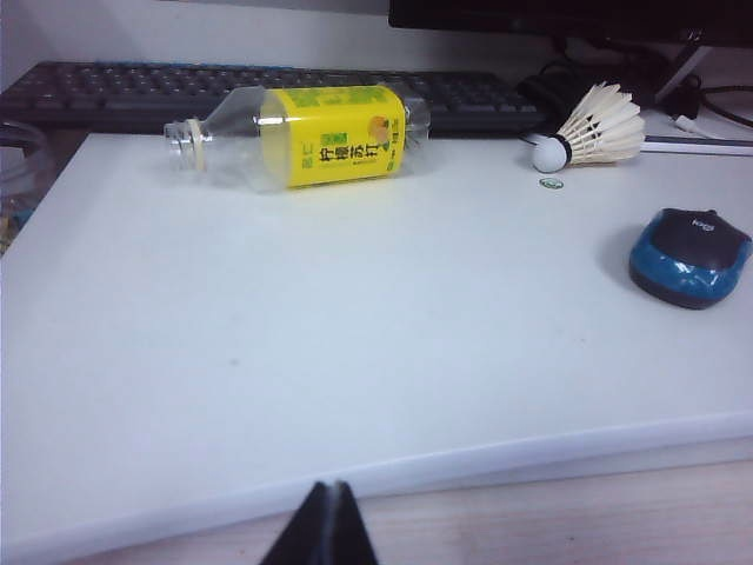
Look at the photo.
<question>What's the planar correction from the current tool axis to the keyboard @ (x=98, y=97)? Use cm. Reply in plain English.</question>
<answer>Move 21.6 cm left and 0.5 cm up to align with the keyboard.</answer>
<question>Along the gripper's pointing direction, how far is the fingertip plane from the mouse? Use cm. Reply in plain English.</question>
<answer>Looks like 19.5 cm.</answer>
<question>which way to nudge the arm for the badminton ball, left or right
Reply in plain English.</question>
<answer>Right, judging by the image.</answer>
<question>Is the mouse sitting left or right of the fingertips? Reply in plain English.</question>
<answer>Right for the mouse.</answer>
